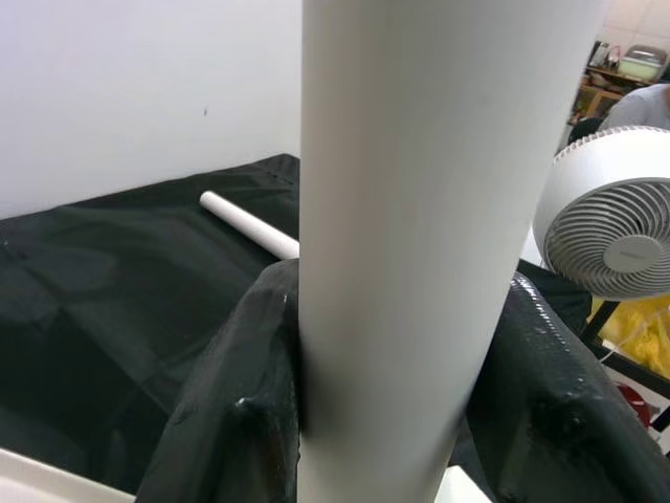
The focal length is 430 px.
Q1. Need depth of the leg near (420,231) from the camera. In cm, please. Leave out the unit.
A1. 5.3

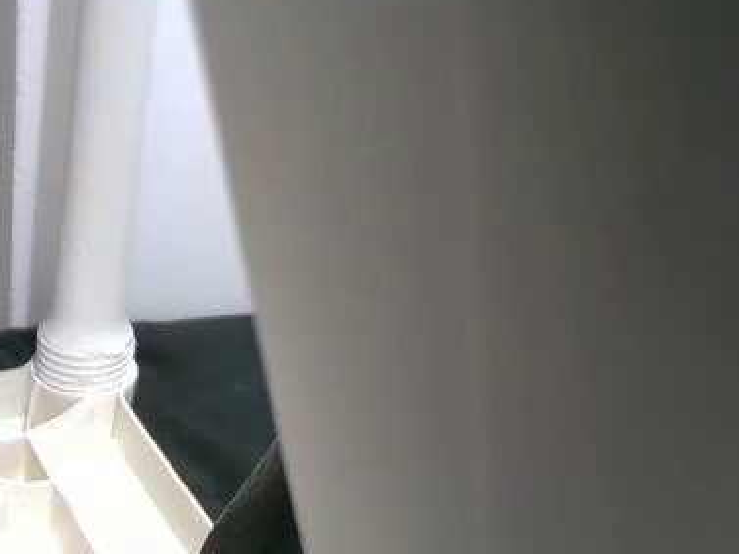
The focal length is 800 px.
Q2. Need depth of the held leg near (628,320) from the camera. In cm, please. Leave out the unit.
A2. 4.5

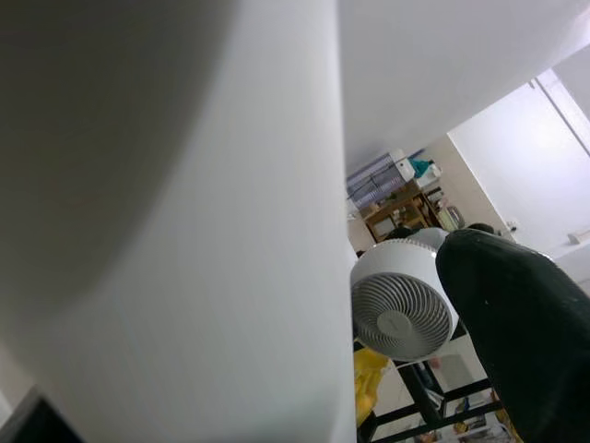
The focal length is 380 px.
Q3. Need depth of the spot at (132,101) from the camera. In cm, please. Leave out the unit.
A3. 9.3

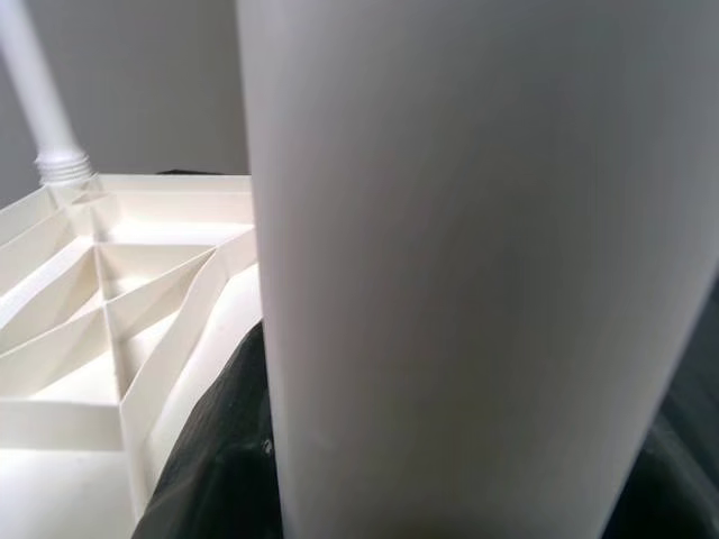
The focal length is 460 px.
Q4. Need depth of the leg near (472,280) from the camera. In cm, please. Leave out the unit.
A4. 5.1

